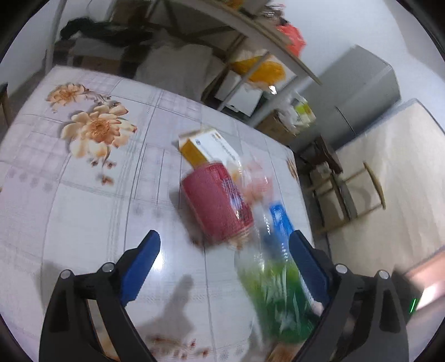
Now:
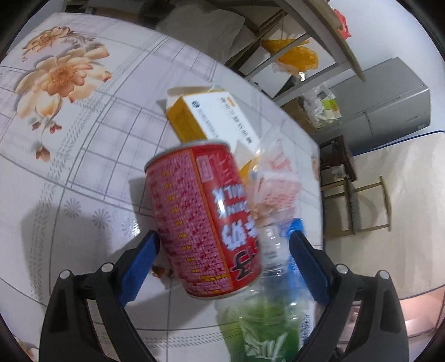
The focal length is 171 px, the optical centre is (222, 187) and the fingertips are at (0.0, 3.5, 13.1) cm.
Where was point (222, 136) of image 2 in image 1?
[217, 159]
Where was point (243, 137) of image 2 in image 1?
[230, 157]
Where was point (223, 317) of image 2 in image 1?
[242, 275]
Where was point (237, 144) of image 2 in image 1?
[227, 162]
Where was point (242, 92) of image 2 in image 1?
[224, 125]
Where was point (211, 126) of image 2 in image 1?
[209, 154]
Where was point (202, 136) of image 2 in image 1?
[206, 160]
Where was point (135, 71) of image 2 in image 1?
[151, 123]
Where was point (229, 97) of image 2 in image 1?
[216, 132]
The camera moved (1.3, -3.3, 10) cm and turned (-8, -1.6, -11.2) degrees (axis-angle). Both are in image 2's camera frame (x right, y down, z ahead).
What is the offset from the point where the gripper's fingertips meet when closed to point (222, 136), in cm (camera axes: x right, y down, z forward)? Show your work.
In image 1: (217, 159)
Lens distortion: small
With the camera's turn undone = (217, 159) rotated by (8, 1.6, 11.2) degrees = (230, 134)
Parallax in x = 230 - 222 = 8 px, too small to triangulate
Estimated depth ≈ 15.6 cm
Right of the camera ≈ 0.0 cm
Down from the camera ≈ -4.9 cm
Offset = (right, down, depth) - fingertips = (0.0, -4.9, 15.6) - (0.0, 3.5, 13.1) = (0.0, -8.4, 2.5) cm
Between the fingers? no
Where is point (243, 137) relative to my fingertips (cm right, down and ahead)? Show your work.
In image 1: (230, 157)
Lens distortion: small
With the camera's turn undone = (230, 157) rotated by (8, 1.6, 11.2) degrees = (243, 134)
Parallax in y = 134 - 137 = -3 px, too small to triangulate
Estimated depth ≈ 17.4 cm
Right of the camera ≈ 2.2 cm
Down from the camera ≈ -5.3 cm
Offset = (right, down, depth) - fingertips = (2.2, -5.3, 17.4) - (0.0, 3.5, 13.1) = (2.2, -8.8, 4.3) cm
Between the fingers? no
